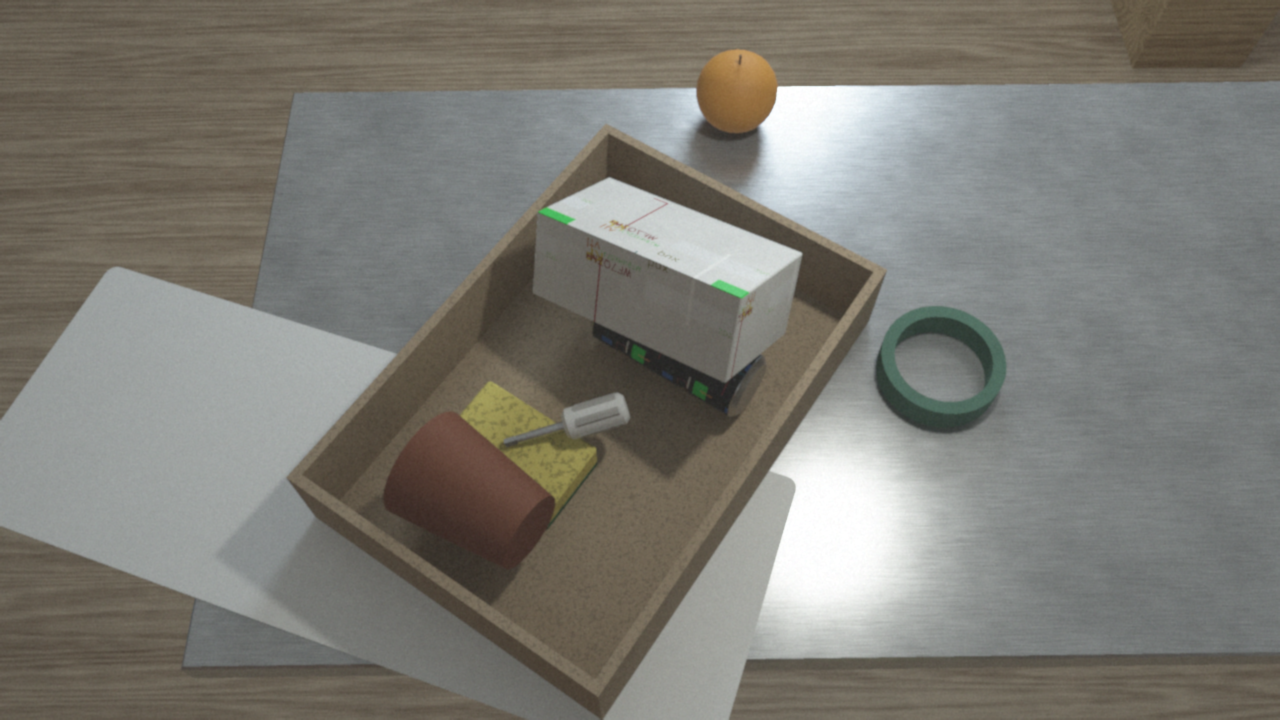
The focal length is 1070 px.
Query: Need to know how much deeper the point at <131, 42> is than the cup at <468, 492>.
Result: 59.2 inches.
Query: Depth of the point at <622, 285> from the viewer?
Result: 29.3 inches.
Query: Guess how far the box at <665, 276> is from the lens.
Result: 28.3 inches.
Query: How far does the camera sit from the screwdriver at <582, 420>?
Result: 30.1 inches.
Query: Checking: how far is the point at <702, 273> from my camera right now?
Result: 28.0 inches.
Query: What's the camera depth reading for the point at <578, 482>?
Result: 31.0 inches.
Query: How much is the distance from the cup at <468, 492> to the box at <665, 276>?
Result: 7.6 inches.
